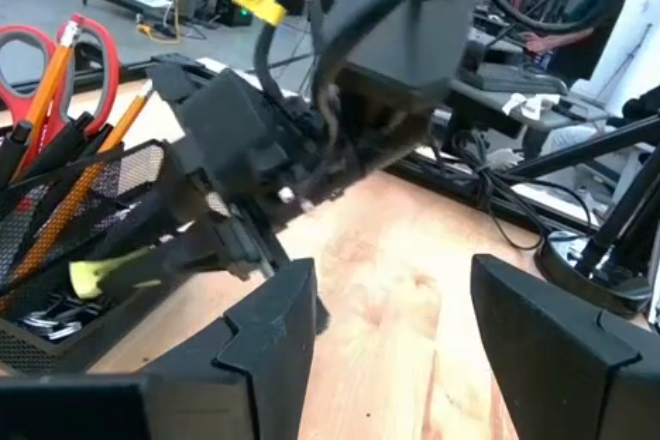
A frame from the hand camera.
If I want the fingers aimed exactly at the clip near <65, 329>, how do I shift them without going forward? Go 159 millimeters to the left and 94 millimeters down.
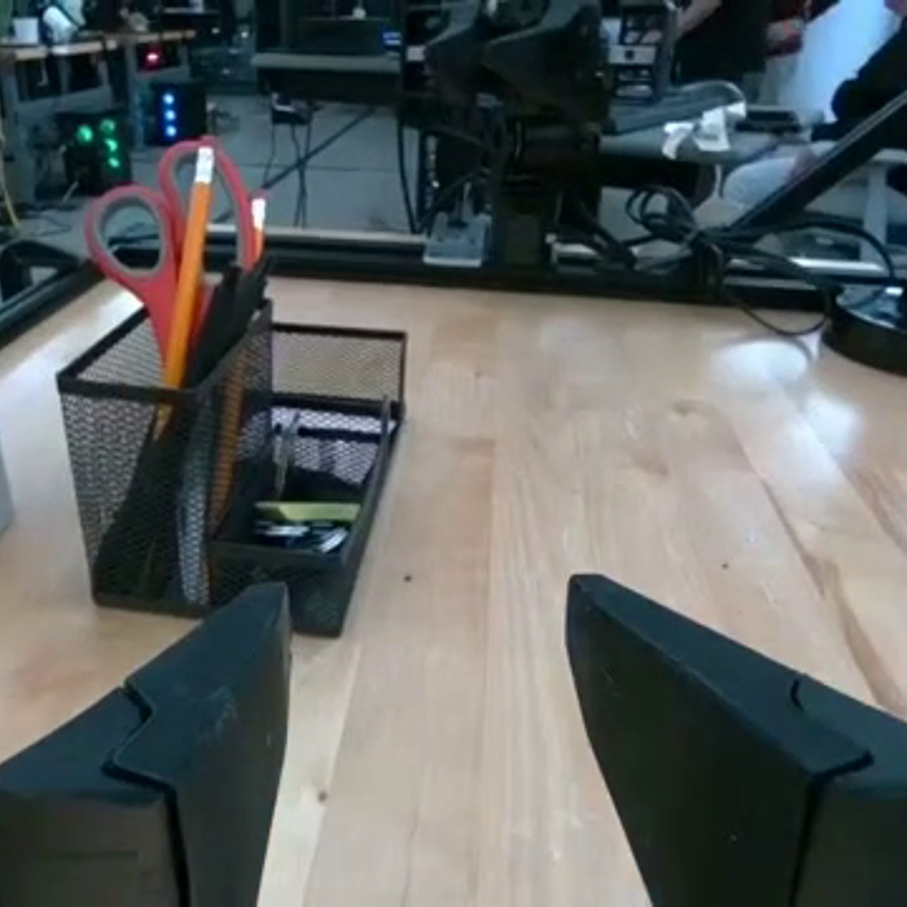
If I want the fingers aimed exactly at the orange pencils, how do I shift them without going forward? Go 72 millimeters to the left and 27 millimeters up.
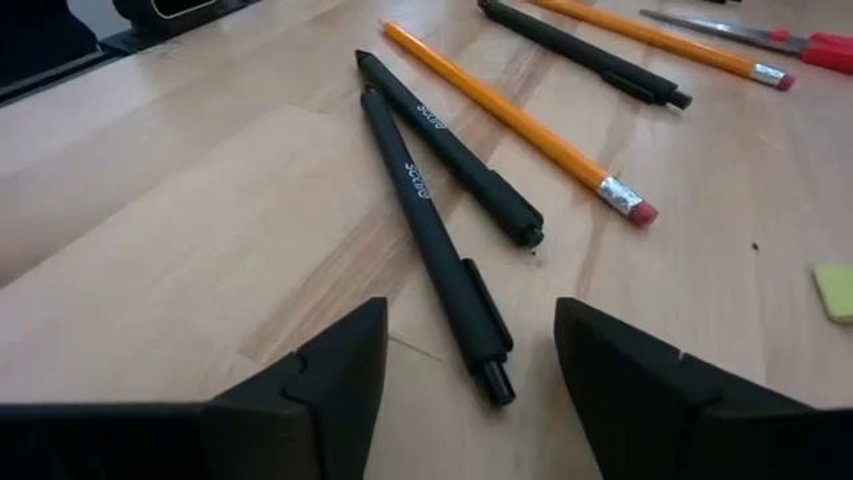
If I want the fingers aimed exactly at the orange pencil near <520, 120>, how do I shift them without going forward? Go 26 millimeters to the right and 41 millimeters up.
